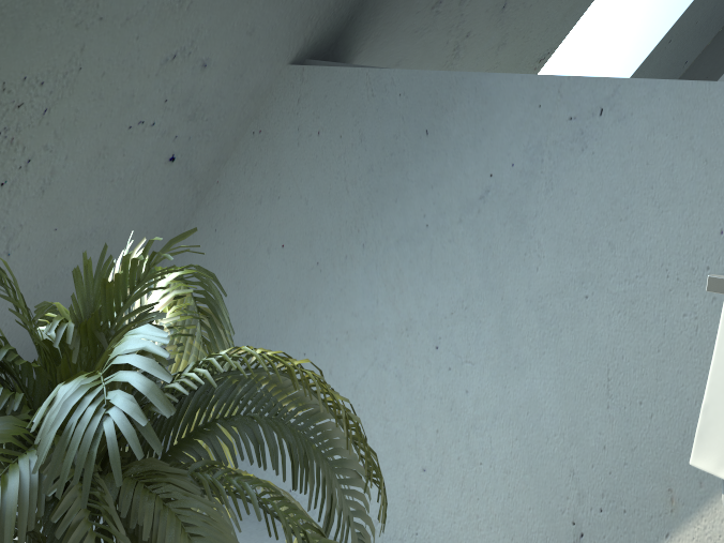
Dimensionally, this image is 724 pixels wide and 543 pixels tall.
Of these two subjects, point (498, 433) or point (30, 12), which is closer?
point (30, 12)

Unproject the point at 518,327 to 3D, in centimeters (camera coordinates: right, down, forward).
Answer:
(36, 13, 214)

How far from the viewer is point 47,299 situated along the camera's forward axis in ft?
9.01

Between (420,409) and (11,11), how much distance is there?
1.27 metres

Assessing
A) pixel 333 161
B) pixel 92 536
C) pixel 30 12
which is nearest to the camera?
pixel 92 536

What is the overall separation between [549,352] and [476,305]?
0.71 feet

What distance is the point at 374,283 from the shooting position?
7.91 ft

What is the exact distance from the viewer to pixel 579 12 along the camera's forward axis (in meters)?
2.13

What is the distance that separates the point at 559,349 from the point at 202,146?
3.78ft

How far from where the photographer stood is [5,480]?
1.21 metres

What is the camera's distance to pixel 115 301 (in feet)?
4.62

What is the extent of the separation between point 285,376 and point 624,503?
2.92 feet

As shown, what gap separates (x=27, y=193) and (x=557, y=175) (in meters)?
1.29

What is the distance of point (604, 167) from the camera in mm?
1986

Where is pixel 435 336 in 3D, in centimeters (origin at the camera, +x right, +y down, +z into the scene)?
(18, 16, 229)

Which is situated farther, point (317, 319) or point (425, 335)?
point (317, 319)

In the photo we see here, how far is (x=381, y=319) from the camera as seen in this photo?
94.4 inches

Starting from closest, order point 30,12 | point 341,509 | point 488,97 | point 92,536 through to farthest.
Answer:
point 92,536 < point 341,509 < point 30,12 < point 488,97

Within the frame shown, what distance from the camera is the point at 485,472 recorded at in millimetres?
2217

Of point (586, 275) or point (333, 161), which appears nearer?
point (586, 275)

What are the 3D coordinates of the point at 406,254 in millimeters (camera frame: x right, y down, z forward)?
(110, -42, 2339)

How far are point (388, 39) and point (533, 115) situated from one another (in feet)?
1.89

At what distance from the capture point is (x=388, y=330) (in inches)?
94.0
